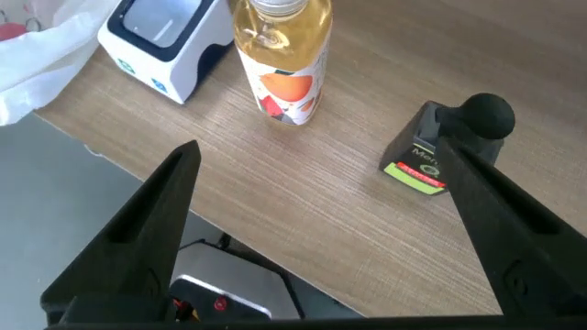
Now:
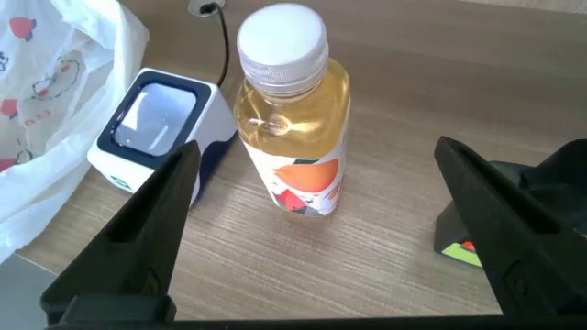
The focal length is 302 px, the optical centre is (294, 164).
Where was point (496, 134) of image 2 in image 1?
[461, 84]
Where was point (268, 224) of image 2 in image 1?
[251, 125]
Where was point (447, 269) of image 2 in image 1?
[383, 183]
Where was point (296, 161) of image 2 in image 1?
[277, 71]
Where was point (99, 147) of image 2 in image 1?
[109, 28]
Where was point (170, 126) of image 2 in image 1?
[175, 21]
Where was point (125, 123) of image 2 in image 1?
[133, 9]
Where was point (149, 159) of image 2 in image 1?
[155, 49]
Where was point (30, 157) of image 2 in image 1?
[39, 26]
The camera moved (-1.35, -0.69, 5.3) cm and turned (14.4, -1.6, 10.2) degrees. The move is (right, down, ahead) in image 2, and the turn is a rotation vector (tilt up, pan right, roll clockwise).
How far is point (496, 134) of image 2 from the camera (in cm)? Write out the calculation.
Match in image 1: (461, 84)
Lens distortion: small
Corrected for the turn = (461, 84) rotated by (-14.4, 1.6, -10.2) degrees = (455, 133)
Disparity in x = 455 - 496 = -41 px
Pixels from centre = 455 - 294 = 161 px
Depth = (focal length × move right - pixels from centre × move ahead) / disparity = (302 × (-1.35) - 161 × 5.3) / (-41) = (-407.7 - 853.3) / (-41) = -1261 / (-41) = 30.8 cm
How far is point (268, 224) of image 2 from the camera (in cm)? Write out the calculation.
Match in image 1: (251, 125)
Lens distortion: small
Corrected for the turn = (251, 125) rotated by (-14.4, 1.6, -10.2) degrees = (260, 208)
Disparity in y = 208 - 224 = -16 px
Pixels from centre = 208 - 164 = 44 px
Depth = (focal length × move down - pixels from centre × move ahead) / disparity = (302 × (-0.69) - 44 × 5.3) / (-16) = (-208.38 - 233.2) / (-16) = -441.58 / (-16) = 27.6 cm
